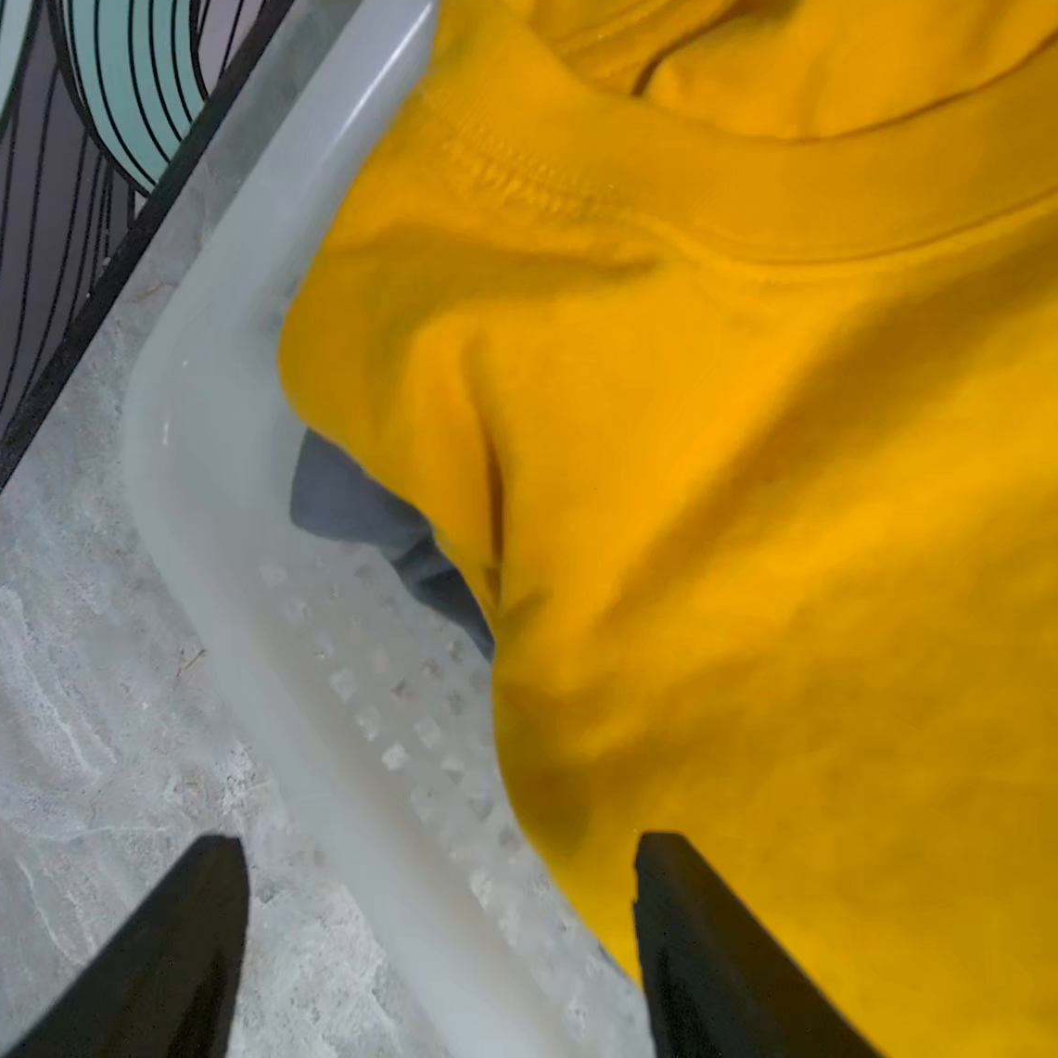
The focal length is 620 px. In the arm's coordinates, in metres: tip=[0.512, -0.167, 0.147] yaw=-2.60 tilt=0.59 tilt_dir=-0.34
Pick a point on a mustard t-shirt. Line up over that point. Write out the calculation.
Mustard t-shirt: pixel (816, 313)
Where the gripper would land: (504, 770)
Error right in the image ~ 0.055 m
Error up in the image ~ 0.082 m
Image right, in the arm's axes = (cos(yaw), sin(yaw)) = (cos(-2.60), sin(-2.60)) = (-0.857, -0.516)
Image up, in the arm's axes = (-sin(yaw), cos(yaw)) = (0.516, -0.857)
Move = error right * image right + error up * image up = 0.055 * (-0.857, -0.516) + 0.082 * (0.516, -0.857) = (-0.005, -0.099) m
Goal = tip + move = (0.512, -0.167) + (-0.005, -0.099) = (0.507, -0.266) m
Distance to move = sqrt((-0.005)**2 + (-0.099)**2) = 0.099 m
Lined up already (within 0.02 m)? 0.099 >= 0.02, so no
